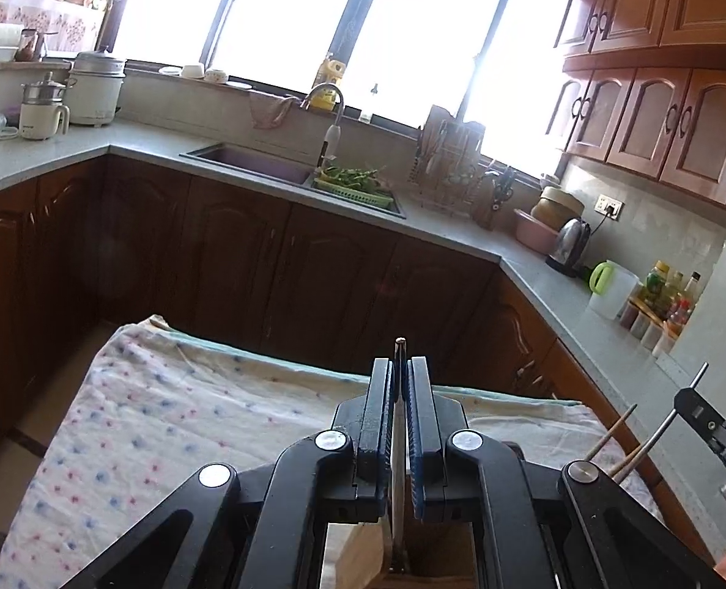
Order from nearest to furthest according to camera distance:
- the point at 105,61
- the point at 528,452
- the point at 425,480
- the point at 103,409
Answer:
the point at 425,480 < the point at 103,409 < the point at 528,452 < the point at 105,61

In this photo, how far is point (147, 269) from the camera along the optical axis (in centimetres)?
120.7

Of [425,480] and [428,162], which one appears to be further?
[428,162]

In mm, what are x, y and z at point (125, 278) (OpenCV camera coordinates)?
(-893, -47, 1216)

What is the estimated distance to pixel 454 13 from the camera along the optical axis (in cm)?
144.8

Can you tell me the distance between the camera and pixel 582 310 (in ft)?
3.22

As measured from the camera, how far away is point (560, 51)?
4.206 ft

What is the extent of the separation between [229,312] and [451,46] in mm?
1584

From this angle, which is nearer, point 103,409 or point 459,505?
point 459,505

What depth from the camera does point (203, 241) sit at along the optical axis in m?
1.18

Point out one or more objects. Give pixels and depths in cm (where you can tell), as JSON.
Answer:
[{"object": "thin metal stick", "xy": [397, 458]}, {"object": "wooden chopstick", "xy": [622, 420]}, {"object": "sink", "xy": [249, 162]}, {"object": "wooden utensil holder", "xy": [377, 583], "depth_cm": 18.0}, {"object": "cloth-covered table", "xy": [169, 421], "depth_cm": 35.0}]

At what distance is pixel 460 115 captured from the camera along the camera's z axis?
166.4 cm

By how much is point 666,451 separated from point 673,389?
1.093 feet

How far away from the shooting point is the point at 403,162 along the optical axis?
5.133ft

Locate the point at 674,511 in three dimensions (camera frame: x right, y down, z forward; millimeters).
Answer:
(478, 361, 367)

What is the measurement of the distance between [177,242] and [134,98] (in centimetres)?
93.1

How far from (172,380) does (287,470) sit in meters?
0.40

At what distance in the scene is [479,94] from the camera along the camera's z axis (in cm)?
163.4
